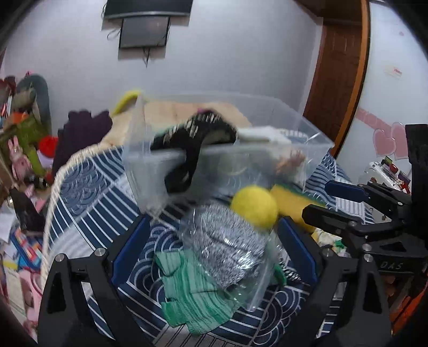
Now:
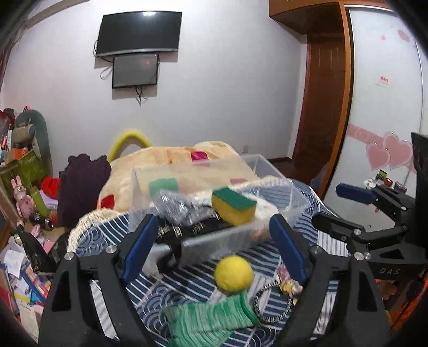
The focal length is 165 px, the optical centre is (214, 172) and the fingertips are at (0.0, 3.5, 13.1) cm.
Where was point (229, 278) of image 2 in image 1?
[250, 209]
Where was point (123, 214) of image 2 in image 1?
[120, 147]
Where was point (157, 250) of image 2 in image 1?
[167, 157]
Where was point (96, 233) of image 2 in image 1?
[87, 164]
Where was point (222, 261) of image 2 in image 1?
[240, 191]
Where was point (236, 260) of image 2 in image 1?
[257, 191]
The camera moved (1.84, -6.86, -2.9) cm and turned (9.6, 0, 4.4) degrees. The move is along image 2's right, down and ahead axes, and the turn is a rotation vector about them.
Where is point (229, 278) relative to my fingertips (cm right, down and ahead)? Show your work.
Same point in image 1: (250, 209)
Lens distortion: too large to triangulate
Depth ≈ 16.5 cm
Right of the camera ≈ 1.9 cm
Down from the camera ≈ 12.5 cm
Offset = (right, down, depth) − fingertips = (1.9, 12.5, 16.5) − (0.0, 3.5, 13.1) = (1.9, 9.0, 3.4) cm
Between the fingers? no
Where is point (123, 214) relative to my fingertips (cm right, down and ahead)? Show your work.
Same point in image 1: (120, 147)
Lens distortion: too large to triangulate
Depth ≈ 26.2 cm
Right of the camera ≈ -16.7 cm
Down from the camera ≈ 7.7 cm
Offset = (right, down, depth) − fingertips = (-16.7, 7.7, 26.2) − (0.0, 3.5, 13.1) = (-16.7, 4.2, 13.1) cm
Between the fingers? no
